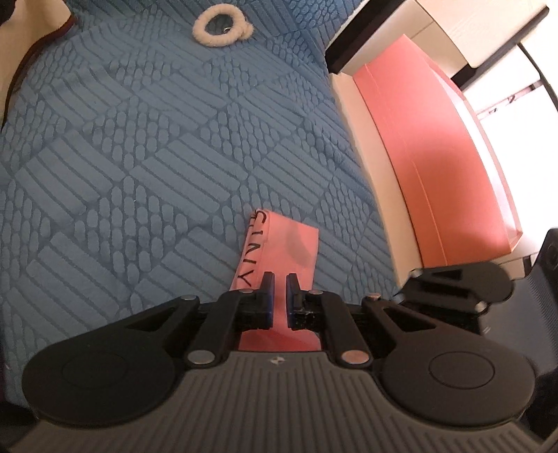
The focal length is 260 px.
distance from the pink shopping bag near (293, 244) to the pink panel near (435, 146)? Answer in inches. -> 9.6 in
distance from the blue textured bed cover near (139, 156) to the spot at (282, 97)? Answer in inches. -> 6.8 in
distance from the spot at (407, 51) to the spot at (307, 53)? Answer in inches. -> 6.0 in
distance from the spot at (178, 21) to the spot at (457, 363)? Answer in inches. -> 14.8 in
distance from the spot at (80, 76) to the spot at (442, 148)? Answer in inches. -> 16.1 in
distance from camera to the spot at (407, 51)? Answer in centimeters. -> 28.8 cm
